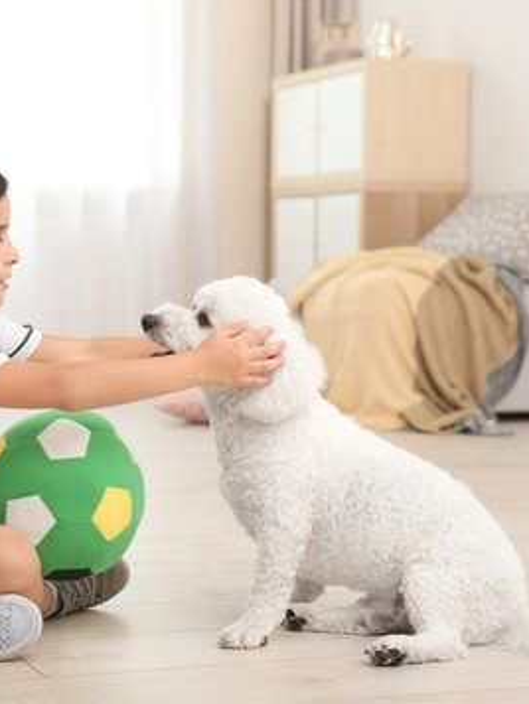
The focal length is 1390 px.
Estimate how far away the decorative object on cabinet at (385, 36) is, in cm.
569.9
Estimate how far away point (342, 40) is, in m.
5.996
